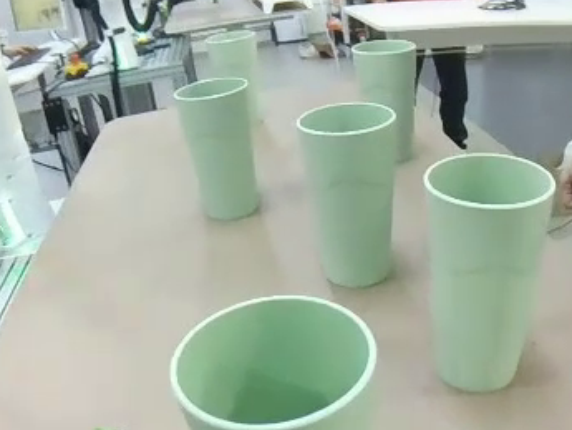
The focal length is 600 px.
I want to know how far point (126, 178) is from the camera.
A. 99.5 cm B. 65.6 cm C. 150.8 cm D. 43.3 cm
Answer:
A. 99.5 cm
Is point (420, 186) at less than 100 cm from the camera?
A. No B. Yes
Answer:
B. Yes
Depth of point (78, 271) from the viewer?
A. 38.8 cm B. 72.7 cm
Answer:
B. 72.7 cm
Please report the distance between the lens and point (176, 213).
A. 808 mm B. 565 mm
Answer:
A. 808 mm
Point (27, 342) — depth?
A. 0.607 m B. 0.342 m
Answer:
A. 0.607 m
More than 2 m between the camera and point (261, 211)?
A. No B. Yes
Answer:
A. No
